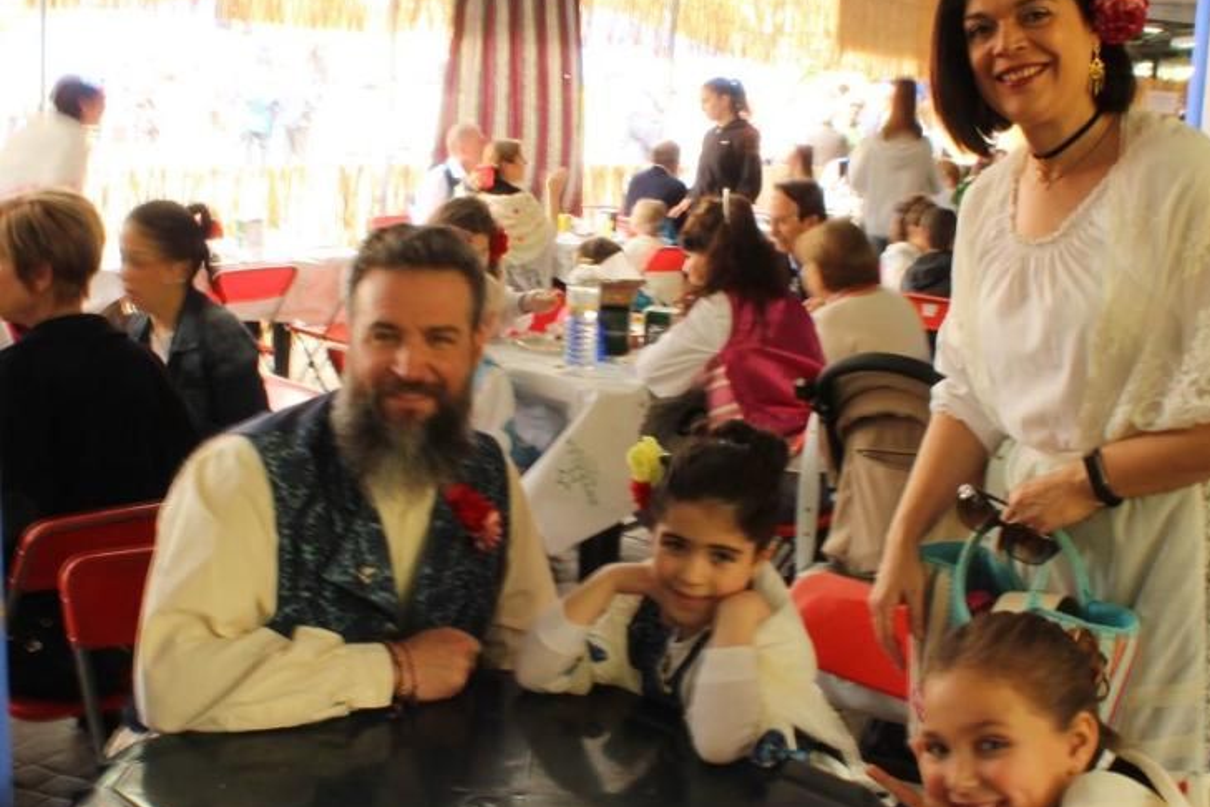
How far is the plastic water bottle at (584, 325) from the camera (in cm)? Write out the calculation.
Opposite edges: (582, 284), (582, 366)
Real size ≈ 26.3 cm
Size in pixels = 366 − 284 = 82 px
Focal length ≈ 1610 px
Depth = focal length × real size ÷ size in pixels = 1610 × 26.3 ÷ 82 = 516.4 cm
